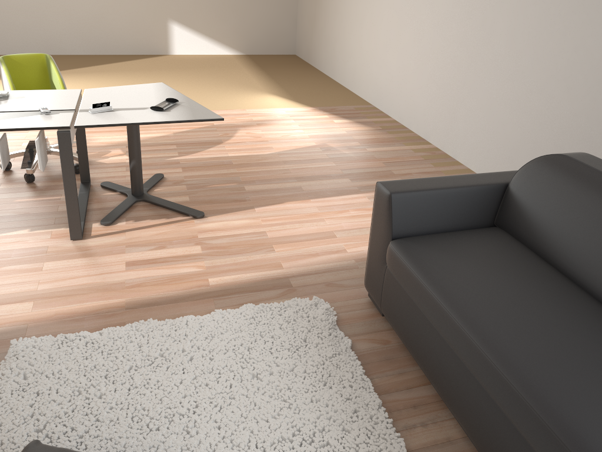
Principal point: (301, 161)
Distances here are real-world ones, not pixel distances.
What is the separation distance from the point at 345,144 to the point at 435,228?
2.47 meters

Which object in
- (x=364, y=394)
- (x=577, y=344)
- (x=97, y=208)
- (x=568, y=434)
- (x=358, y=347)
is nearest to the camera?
(x=568, y=434)

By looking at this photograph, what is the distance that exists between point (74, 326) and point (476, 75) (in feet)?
11.2

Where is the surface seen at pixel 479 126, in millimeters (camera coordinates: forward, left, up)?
(4238, -1461, 287)

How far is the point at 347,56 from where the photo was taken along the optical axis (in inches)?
267

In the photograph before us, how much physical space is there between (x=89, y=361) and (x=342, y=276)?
1.31m

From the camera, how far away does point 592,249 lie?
6.53 feet

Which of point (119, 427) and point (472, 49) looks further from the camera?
point (472, 49)

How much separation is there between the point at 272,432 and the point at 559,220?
1.42 meters

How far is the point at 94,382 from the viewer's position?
200cm

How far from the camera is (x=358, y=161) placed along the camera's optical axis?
14.5 ft

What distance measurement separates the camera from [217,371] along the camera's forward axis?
2085 millimetres

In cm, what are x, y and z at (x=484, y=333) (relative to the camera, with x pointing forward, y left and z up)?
(173, -61, -57)

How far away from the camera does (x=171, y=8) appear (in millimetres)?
8072

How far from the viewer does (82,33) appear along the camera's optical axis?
7820mm

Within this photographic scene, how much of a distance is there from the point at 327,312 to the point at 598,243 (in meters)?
1.20

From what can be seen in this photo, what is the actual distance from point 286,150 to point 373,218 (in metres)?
2.18

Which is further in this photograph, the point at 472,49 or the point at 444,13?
the point at 444,13

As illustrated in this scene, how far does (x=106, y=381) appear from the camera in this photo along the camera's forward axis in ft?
6.58

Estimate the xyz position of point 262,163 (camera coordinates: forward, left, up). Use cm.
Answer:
(424, 32, -2)

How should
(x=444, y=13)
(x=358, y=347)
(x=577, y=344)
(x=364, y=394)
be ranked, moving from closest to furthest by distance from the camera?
(x=577, y=344)
(x=364, y=394)
(x=358, y=347)
(x=444, y=13)

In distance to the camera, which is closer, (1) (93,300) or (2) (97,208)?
(1) (93,300)

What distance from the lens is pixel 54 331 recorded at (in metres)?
2.30
